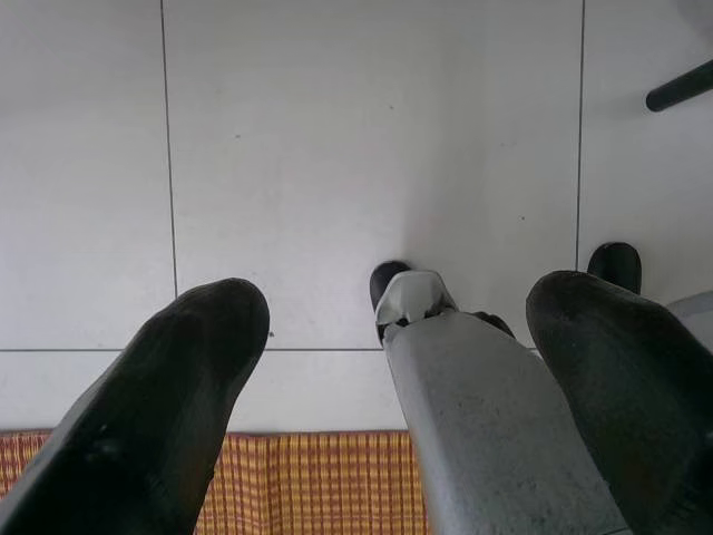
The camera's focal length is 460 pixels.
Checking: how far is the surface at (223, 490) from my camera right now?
about 26.2 in
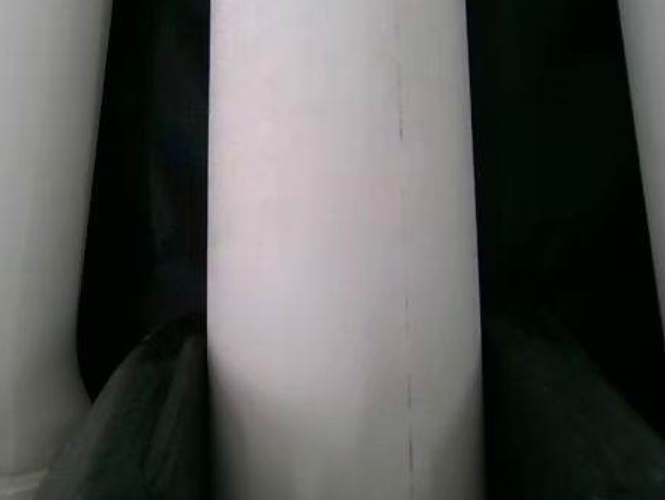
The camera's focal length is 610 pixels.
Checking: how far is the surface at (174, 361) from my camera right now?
about 2.9 in
